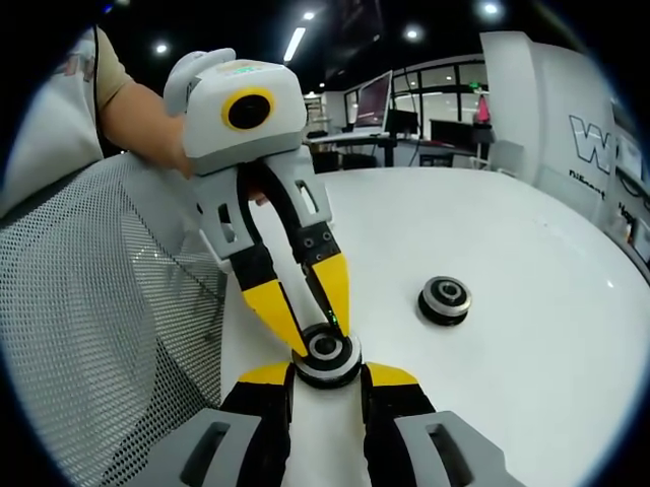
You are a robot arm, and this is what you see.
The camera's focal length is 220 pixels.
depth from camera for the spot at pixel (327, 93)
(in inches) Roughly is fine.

153

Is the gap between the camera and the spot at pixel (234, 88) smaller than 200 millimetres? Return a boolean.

True

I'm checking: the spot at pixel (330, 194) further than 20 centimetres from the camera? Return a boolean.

True

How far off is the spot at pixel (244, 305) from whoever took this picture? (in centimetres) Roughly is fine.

18

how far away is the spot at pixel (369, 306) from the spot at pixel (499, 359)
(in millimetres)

116

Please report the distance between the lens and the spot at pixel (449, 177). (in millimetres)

555

